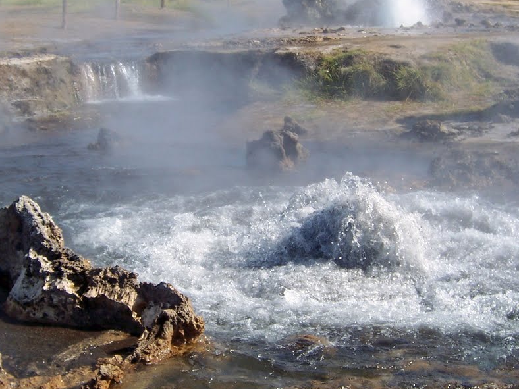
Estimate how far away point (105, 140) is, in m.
9.945
